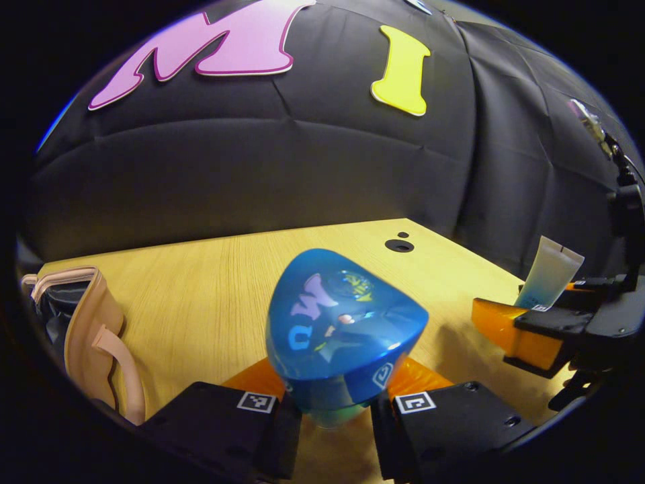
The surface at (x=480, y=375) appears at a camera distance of 12.1 centimeters.
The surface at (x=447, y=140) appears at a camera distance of 42.1 centimeters.
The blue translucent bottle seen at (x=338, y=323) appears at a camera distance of 6.2 centimeters.
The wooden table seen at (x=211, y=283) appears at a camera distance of 26.1 centimeters.
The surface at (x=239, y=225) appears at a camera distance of 38.3 centimeters.
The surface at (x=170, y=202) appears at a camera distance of 30.0 centimeters.
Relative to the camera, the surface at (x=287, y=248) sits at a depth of 36.1 centimeters.
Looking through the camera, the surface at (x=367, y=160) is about 38.8 centimeters away.
